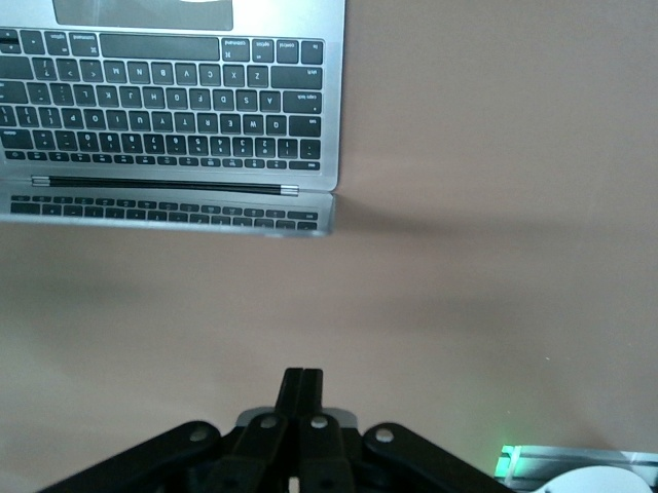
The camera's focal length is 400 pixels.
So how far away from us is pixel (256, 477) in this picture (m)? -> 0.087 meters, roughly.
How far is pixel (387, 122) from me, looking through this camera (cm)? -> I'd estimate 33.2 centimeters.
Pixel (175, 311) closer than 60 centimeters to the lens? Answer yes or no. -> yes
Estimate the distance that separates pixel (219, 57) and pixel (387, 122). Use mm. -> Around 143 millimeters, point to point.
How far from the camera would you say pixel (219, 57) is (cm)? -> Depth: 30.9 centimeters.
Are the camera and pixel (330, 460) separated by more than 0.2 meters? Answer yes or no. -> no
